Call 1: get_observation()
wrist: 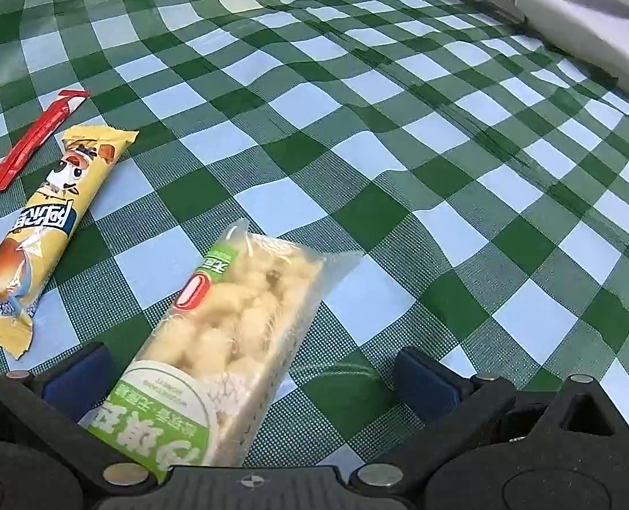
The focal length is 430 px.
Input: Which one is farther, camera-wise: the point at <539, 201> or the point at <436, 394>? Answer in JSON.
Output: {"value": "point at <539, 201>"}
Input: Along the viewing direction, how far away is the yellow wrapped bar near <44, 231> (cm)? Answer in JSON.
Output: {"value_cm": 14.1}
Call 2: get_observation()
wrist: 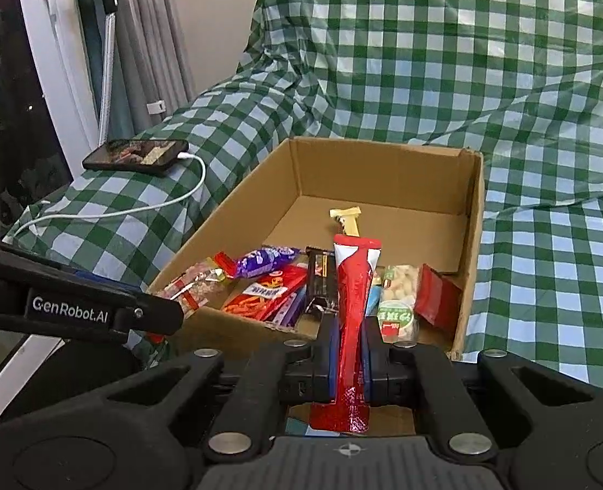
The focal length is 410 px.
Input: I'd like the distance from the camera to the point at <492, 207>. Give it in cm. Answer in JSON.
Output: {"value_cm": 58.7}
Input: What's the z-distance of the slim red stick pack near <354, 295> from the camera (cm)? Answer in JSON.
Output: {"value_cm": 15.1}
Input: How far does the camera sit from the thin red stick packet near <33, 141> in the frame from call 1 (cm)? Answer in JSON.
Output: {"value_cm": 19.0}
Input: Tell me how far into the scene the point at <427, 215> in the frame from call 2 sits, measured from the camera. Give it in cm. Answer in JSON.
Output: {"value_cm": 55.5}
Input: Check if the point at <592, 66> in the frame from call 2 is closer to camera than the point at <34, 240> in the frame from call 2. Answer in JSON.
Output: {"value": false}
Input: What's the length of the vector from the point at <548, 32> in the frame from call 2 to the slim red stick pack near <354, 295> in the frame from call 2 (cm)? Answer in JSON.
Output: {"value_cm": 73.9}
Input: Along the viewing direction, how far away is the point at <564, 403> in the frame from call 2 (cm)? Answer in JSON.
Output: {"value_cm": 6.4}
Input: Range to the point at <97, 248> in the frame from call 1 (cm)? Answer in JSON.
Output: {"value_cm": 16.0}
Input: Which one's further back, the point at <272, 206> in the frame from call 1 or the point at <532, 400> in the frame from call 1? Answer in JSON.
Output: {"value": "point at <272, 206> in the frame from call 1"}
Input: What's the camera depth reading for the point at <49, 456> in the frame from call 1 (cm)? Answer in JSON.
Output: {"value_cm": 5.7}
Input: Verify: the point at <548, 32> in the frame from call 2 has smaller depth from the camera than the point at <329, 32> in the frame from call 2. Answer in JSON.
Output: {"value": true}
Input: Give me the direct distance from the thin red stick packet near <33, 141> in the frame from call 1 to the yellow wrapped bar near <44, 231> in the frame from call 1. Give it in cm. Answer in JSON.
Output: {"value_cm": 8.6}
